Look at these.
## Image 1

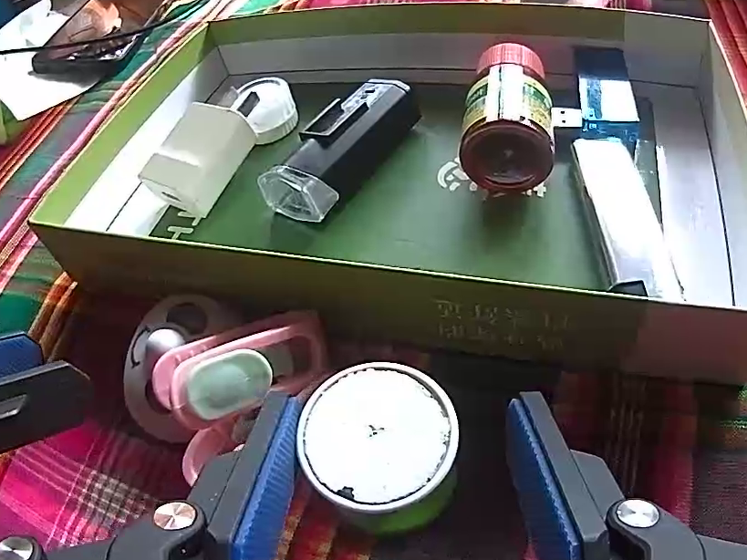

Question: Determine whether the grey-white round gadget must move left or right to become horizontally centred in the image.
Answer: Right

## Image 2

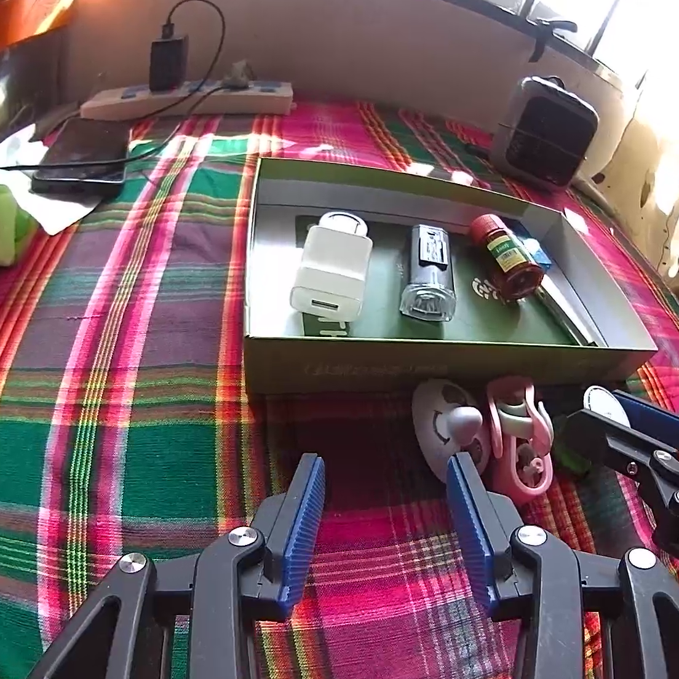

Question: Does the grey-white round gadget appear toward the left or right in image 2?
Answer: Right

